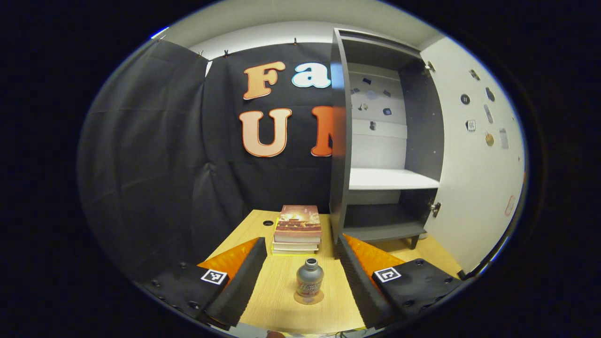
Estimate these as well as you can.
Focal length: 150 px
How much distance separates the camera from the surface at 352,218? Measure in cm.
Approximately 57cm.

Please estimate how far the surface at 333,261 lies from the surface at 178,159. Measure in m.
Approximately 0.97m.

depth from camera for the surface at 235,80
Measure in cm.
Approximately 79cm.

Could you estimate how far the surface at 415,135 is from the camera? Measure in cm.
Approximately 52cm.

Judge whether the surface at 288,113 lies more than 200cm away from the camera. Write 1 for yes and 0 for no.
0

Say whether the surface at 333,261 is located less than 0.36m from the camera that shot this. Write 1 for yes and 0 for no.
0

